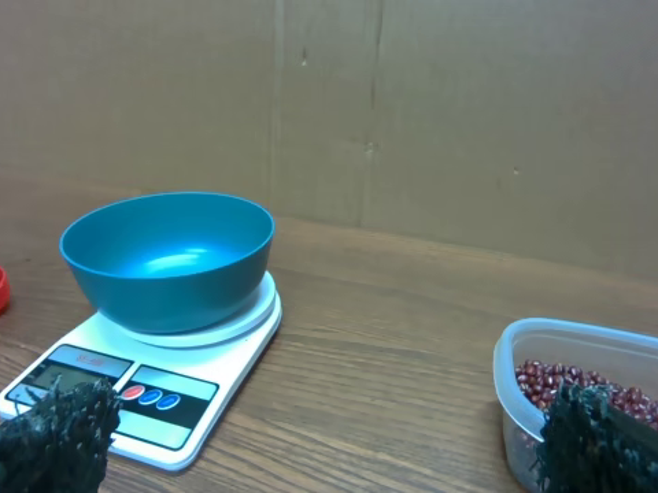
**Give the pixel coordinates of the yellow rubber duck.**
not in the image

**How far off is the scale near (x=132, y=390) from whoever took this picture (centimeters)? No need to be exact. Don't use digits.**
thirty-two centimetres

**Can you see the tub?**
yes

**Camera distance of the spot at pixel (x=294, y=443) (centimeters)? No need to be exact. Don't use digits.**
thirty-one centimetres

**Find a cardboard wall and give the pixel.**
(x=448, y=123)

